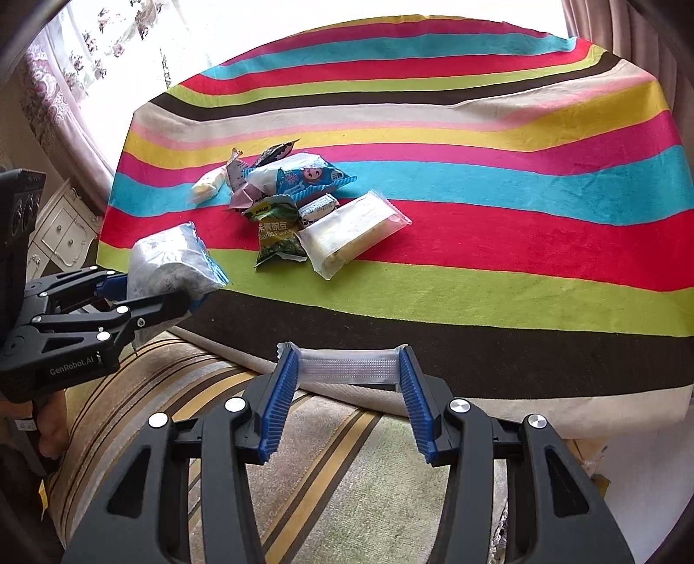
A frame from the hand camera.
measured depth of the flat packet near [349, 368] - 11.6 cm.
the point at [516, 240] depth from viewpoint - 17.4 cm.
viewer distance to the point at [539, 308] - 14.3 cm.
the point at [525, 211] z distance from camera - 18.5 cm.
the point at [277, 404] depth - 8.1 cm.
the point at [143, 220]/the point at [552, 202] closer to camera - The point at [552, 202].
